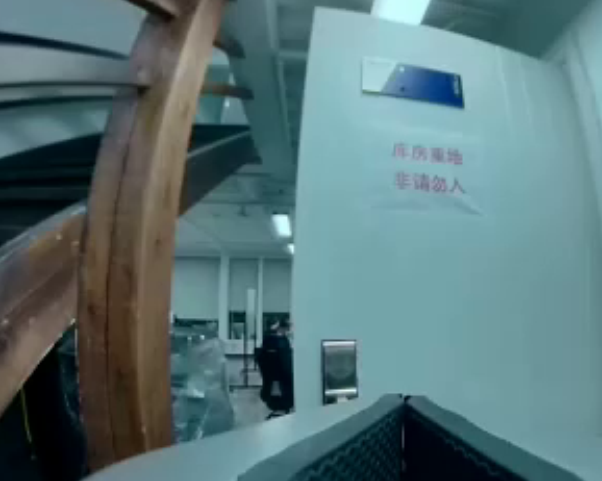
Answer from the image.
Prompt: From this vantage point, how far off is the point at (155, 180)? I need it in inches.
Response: around 25.8in

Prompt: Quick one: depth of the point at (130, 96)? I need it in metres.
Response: around 0.669m

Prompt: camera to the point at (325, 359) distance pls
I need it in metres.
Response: around 0.595m

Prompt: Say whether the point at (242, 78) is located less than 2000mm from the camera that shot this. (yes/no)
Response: yes

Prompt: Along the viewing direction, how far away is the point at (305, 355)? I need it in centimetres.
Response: around 60.4cm

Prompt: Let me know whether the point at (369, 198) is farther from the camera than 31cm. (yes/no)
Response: yes

